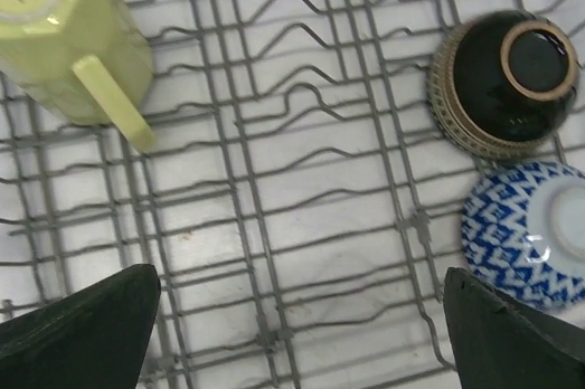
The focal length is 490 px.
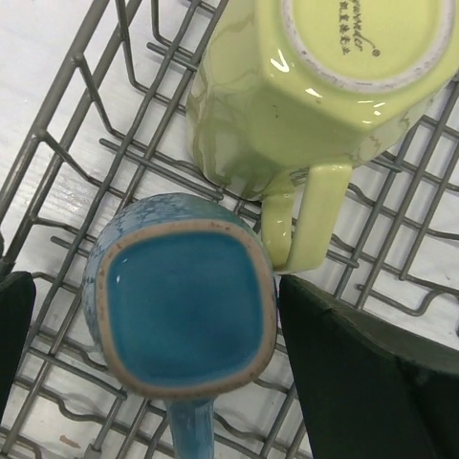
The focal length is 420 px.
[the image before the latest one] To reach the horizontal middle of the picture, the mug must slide right.
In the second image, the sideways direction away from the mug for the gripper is left.
